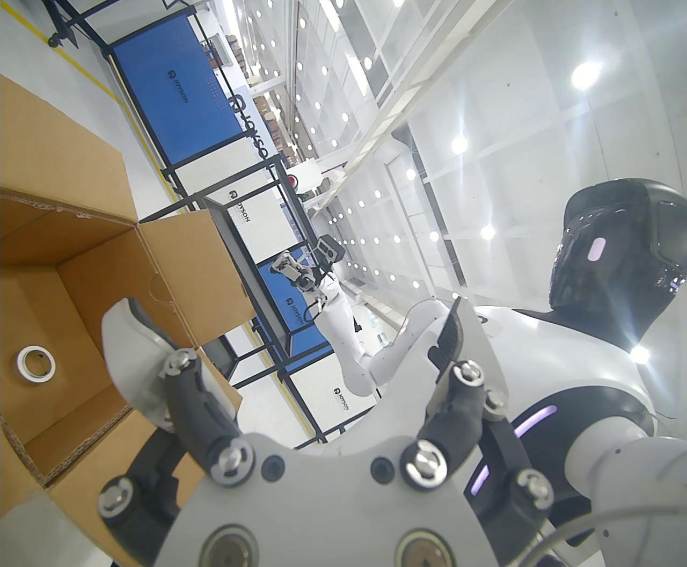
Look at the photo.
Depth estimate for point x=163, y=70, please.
~256 centimetres
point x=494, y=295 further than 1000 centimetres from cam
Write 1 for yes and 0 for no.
0
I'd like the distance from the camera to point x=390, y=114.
~493 centimetres
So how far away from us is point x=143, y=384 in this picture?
~8 centimetres
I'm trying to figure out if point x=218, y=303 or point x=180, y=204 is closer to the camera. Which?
point x=218, y=303
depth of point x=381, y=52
~449 centimetres
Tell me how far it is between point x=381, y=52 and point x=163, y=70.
~391 centimetres
